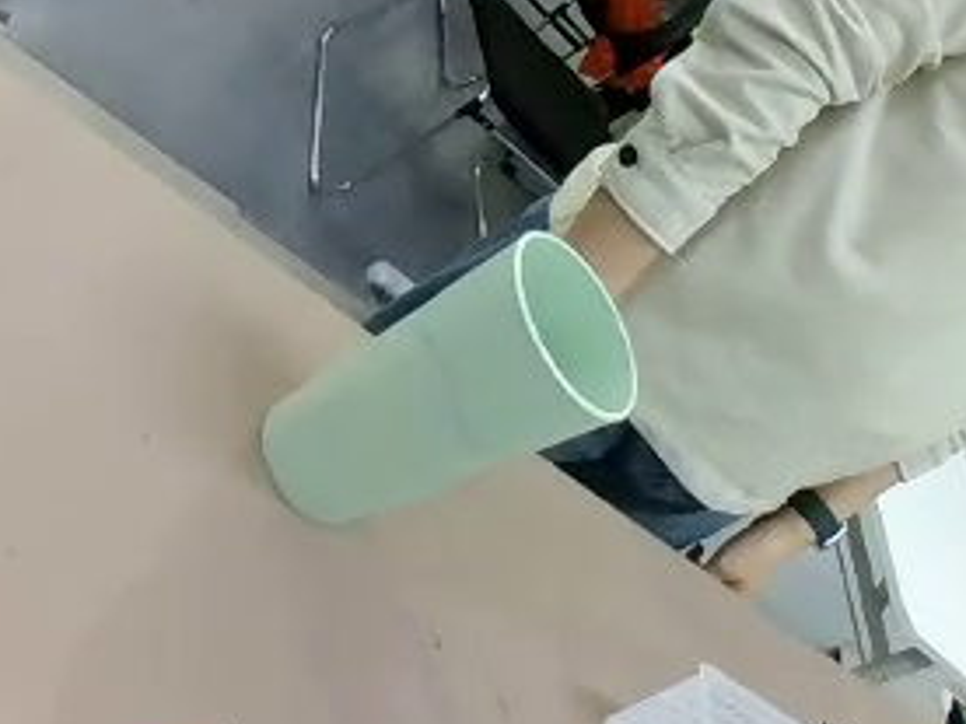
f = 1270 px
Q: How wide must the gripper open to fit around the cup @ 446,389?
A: Approx. 7.4 cm.
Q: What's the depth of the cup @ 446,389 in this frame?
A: Approx. 52.5 cm.
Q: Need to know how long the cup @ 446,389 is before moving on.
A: Approx. 17.3 cm.
